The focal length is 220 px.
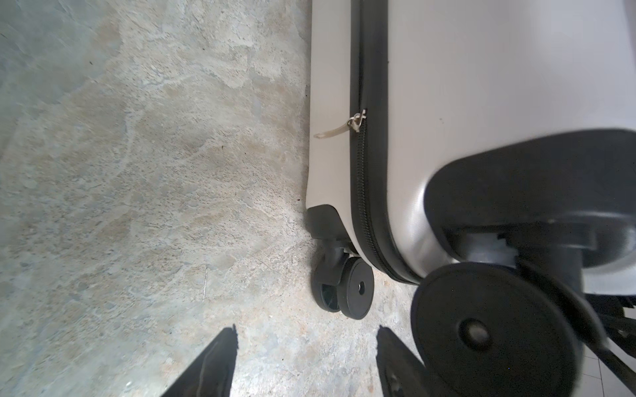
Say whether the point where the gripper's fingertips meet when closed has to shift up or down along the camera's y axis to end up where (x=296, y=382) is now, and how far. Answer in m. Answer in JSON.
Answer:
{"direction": "down", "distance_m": 0.104}

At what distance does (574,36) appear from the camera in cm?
8.1

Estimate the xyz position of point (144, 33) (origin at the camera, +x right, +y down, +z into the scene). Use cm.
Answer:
(-12.3, -12.4, 16.7)

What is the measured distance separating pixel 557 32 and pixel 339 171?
122 millimetres

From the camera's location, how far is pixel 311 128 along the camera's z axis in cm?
23.6

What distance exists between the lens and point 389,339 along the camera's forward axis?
0.09 meters

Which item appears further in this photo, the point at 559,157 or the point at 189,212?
the point at 189,212

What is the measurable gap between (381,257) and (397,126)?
7.8 cm

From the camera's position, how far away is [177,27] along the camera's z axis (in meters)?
0.18

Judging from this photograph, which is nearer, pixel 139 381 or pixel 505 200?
pixel 505 200

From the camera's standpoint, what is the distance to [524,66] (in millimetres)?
90

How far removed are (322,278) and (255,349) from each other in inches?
3.19

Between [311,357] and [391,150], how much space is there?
0.662 ft

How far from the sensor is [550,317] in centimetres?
8.0

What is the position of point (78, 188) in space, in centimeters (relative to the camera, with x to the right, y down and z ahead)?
(-14.1, -1.2, 13.6)

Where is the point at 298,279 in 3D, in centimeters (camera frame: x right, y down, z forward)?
(-1.1, 6.6, 22.6)

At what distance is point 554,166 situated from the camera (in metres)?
0.08

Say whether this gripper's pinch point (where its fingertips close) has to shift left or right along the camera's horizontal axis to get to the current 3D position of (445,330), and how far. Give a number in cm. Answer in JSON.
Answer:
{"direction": "right", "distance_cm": 6.6}

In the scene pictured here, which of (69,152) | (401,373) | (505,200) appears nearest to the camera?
(401,373)

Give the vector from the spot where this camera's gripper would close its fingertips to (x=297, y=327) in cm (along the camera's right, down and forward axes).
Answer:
(-1.1, 5.8, 12.5)

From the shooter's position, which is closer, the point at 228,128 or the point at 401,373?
the point at 401,373

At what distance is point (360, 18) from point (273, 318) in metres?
0.24

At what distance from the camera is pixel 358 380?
262 millimetres

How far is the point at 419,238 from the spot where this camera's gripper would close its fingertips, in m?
0.08

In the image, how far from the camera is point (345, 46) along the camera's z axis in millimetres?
188

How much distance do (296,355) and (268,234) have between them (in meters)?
0.11

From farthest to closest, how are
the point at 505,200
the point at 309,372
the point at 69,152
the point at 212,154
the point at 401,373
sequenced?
the point at 309,372 > the point at 212,154 > the point at 69,152 > the point at 505,200 > the point at 401,373
